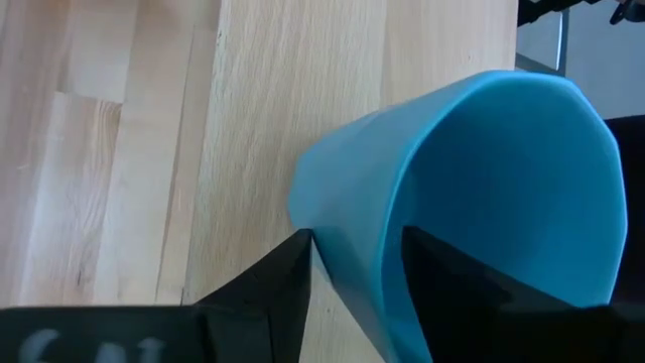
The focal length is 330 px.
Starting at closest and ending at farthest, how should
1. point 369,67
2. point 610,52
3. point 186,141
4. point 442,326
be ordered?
point 442,326, point 369,67, point 186,141, point 610,52

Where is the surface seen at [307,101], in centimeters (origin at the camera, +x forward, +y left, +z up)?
(18.4, 1.0, 4.7)

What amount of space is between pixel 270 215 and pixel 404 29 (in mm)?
145

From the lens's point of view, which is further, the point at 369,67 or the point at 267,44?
the point at 369,67

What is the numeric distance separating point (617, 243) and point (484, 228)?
45 mm

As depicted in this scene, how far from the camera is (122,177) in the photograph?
261mm

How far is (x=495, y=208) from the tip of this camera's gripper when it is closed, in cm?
7.0

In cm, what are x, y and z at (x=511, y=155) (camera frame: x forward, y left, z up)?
(12.4, -7.1, 1.1)

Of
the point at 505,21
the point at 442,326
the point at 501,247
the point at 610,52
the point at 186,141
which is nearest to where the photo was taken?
the point at 442,326

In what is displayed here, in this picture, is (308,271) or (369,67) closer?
(308,271)

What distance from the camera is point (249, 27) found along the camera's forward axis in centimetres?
17.3

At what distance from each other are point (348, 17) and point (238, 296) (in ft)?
0.60

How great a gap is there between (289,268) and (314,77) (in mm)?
138

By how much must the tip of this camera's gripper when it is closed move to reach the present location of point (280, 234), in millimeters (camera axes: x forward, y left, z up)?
(67, 35, -8)

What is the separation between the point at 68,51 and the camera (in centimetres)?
25.2

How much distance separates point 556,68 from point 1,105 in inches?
83.68

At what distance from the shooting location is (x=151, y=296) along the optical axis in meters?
0.27

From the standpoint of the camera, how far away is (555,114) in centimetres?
9.8

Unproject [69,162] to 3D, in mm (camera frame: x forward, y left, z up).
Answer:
(248, 197, 17)

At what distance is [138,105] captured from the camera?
10.57 inches

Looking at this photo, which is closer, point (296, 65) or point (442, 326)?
point (442, 326)

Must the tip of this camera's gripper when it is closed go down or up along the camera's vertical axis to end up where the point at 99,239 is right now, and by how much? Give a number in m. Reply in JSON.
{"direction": "down", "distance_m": 0.024}

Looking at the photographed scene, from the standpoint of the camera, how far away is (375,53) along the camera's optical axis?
7.91 inches

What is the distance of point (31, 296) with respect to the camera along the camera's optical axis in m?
0.23

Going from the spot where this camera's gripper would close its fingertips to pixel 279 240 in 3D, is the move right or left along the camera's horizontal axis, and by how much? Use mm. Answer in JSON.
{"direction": "left", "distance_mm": 35}

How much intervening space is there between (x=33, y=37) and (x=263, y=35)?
0.660 feet

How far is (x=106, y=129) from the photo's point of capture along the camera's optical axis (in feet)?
0.85
